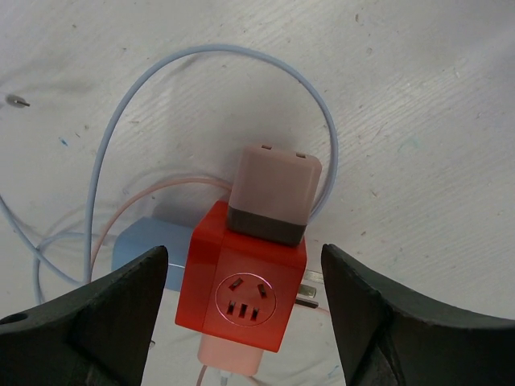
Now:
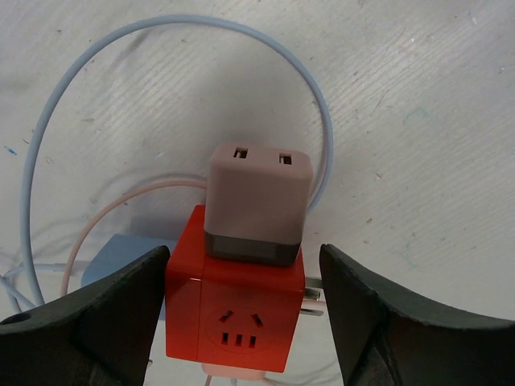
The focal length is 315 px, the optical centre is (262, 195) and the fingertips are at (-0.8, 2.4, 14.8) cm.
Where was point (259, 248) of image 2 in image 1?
[272, 226]
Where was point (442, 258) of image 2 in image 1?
[426, 274]
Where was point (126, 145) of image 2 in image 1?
[162, 146]
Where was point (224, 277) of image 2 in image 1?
[239, 248]
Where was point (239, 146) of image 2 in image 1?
[264, 144]
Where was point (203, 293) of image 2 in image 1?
[220, 260]
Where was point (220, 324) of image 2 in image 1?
[229, 292]
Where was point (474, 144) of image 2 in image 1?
[456, 174]
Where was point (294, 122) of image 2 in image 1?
[307, 141]
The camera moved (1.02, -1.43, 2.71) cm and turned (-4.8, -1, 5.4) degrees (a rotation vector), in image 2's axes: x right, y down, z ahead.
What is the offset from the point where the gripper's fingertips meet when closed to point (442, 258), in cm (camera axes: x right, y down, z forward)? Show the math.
In image 1: (426, 274)
Lens distortion: small
With the camera's turn undone = (426, 274) rotated by (4.8, 1, -5.4) degrees = (436, 231)
Shift in y = 231 − 258 = -27 px
Pixels from centre = 231 − 195 = 36 px
Depth = (focal length × move down − pixels from centre × move ahead) ÷ shift = (315 × (-1.43) − 36 × 2.71) ÷ (-27) = (-450.45 − 97.56) ÷ (-27) = -548.01 ÷ (-27) = 20.3 cm
Right of the camera ≈ 11.8 cm
Down from the camera ≈ 4.1 cm
Offset = (right, down, depth) − fingertips = (11.8, 4.1, 20.3) − (-0.8, 2.4, 14.8) = (12.6, 1.7, 5.5) cm
If I closed now, would that point be between the fingertips? no
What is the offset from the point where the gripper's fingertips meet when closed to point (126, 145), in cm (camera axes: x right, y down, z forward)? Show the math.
In image 1: (162, 146)
Lens distortion: small
With the camera's turn undone = (162, 146) rotated by (4.8, 1, -5.4) degrees = (161, 128)
Shift in x = 161 − 126 = 35 px
Pixels from centre = 161 − 262 = -101 px
Depth = (focal length × move right − pixels from centre × move ahead) ÷ shift = (315 × 1.02 − (-101) × 2.71) ÷ 35 = (321.3 − (-273.71)) ÷ 35 = 595.01 ÷ 35 = 17.0 cm
Right of the camera = (x − centre x) × depth ÷ focal length = (126 − 262) × 17.0 ÷ 315 = -7.3 cm
Down from the camera = (y − centre y) × depth ÷ focal length = (145 − 195) × 17.0 ÷ 315 = -2.7 cm
Offset = (right, down, depth) − fingertips = (-7.3, -2.7, 17.0) − (-0.8, 2.4, 14.8) = (-6.5, -5.1, 2.2) cm
If I closed now, would that point be between the fingertips? no
